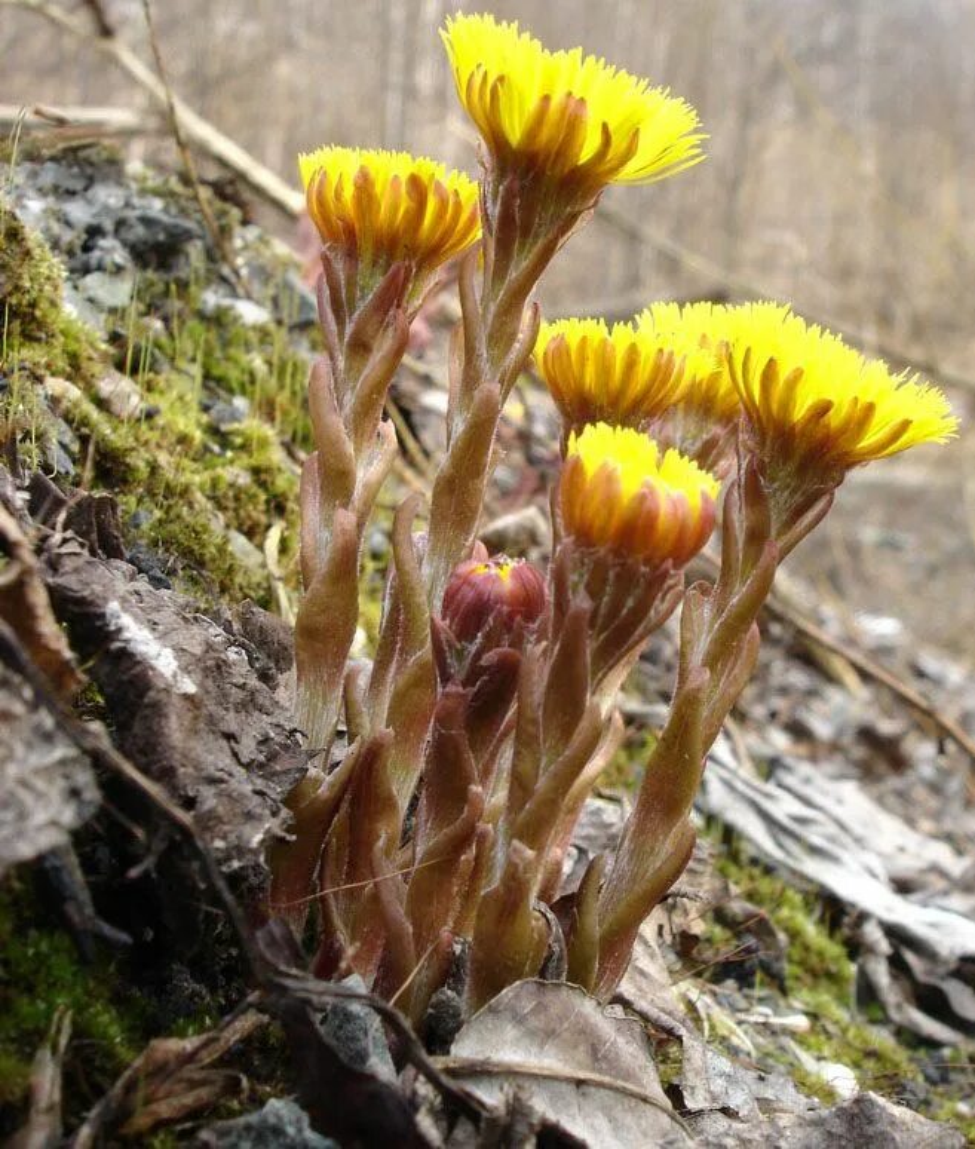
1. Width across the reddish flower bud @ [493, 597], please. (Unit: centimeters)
approx. 1.2 centimeters
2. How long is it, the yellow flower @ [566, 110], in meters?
approx. 0.029 meters
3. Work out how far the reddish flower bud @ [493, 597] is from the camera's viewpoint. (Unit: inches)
approx. 7.1 inches
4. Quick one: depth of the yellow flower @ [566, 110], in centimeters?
approx. 17.5 centimeters
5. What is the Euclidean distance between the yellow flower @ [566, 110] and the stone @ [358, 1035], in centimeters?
approx. 10.0 centimeters
